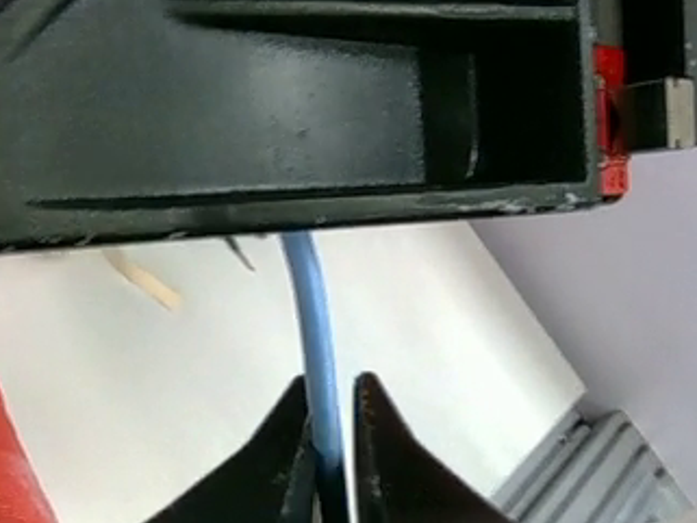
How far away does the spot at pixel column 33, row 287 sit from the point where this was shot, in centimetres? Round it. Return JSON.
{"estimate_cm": 57}
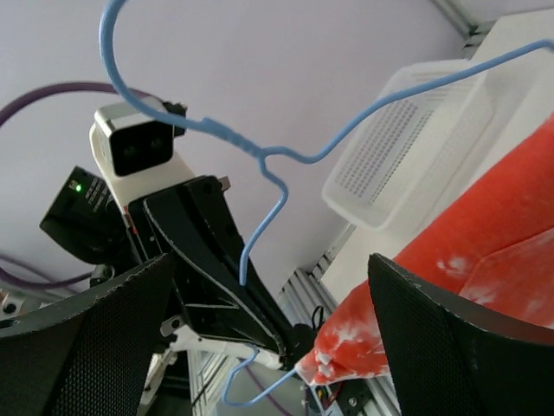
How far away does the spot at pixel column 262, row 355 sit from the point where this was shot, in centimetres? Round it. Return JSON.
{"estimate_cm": 60}
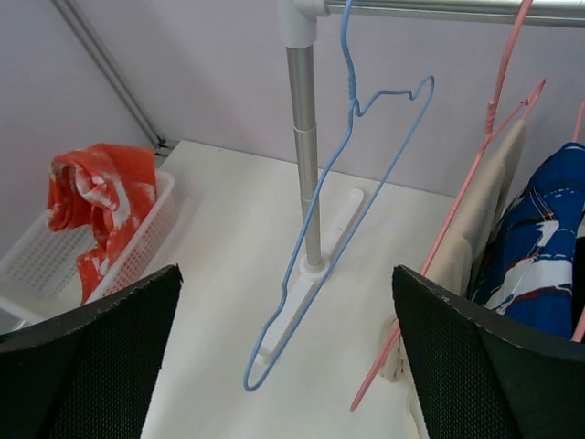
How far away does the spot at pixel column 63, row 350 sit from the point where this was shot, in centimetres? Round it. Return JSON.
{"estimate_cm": 7}
